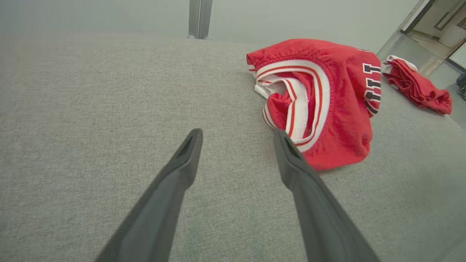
- the garment located at (316,75) distance from viewpoint (inches): 8.5
- the garment located at (316,75) width across (inches): 5.7
